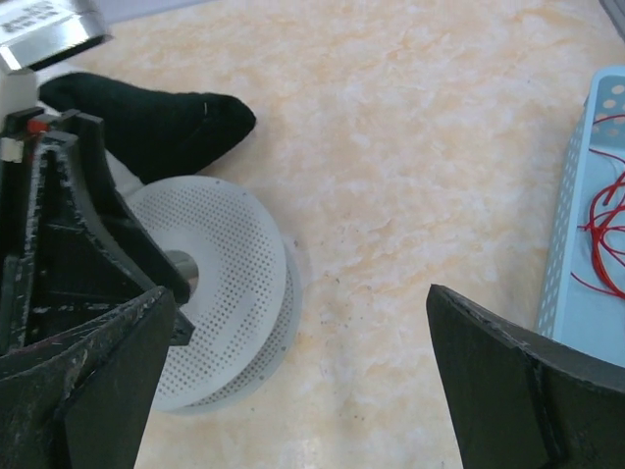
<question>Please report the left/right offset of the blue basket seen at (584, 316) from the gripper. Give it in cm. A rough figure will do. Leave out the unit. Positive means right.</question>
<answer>22</answer>
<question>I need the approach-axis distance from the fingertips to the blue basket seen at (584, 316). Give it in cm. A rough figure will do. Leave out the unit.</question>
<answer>9</answer>
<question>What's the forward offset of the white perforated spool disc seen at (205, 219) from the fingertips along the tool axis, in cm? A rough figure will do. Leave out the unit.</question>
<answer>16</answer>
